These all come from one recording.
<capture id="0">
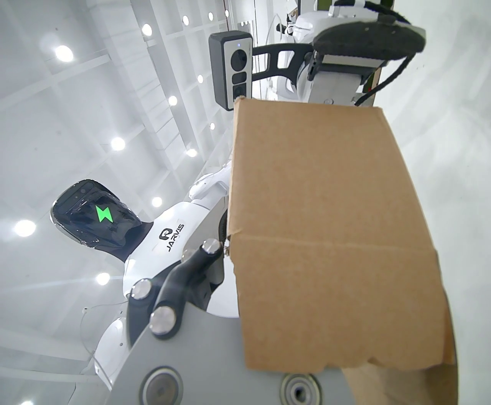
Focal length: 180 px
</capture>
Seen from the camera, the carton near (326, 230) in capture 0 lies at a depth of 0.06 metres.
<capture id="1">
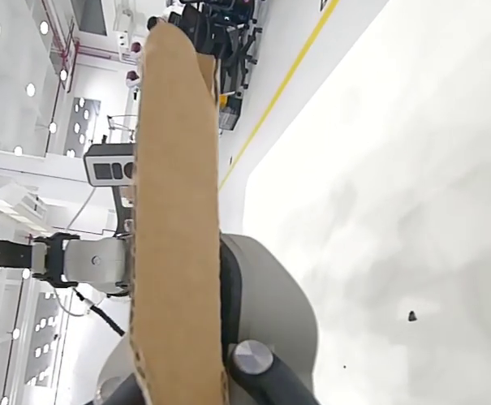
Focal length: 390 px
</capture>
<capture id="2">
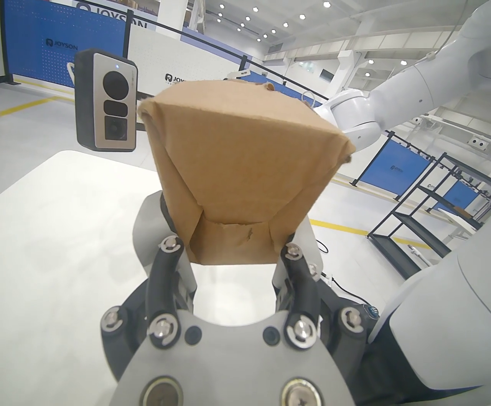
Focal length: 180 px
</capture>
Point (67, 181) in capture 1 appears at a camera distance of 5.58 metres.
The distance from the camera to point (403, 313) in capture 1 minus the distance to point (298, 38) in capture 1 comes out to -2.25 metres.
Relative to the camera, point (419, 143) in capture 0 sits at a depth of 0.31 metres.
